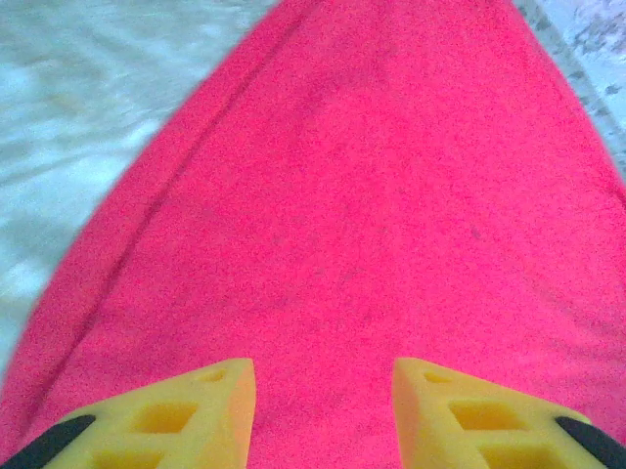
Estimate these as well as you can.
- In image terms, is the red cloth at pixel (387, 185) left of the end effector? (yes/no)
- No.
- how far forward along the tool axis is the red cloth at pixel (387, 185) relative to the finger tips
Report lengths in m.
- In the gripper's forward direction, the gap from the tips to the red cloth at pixel (387, 185) measures 0.190 m.
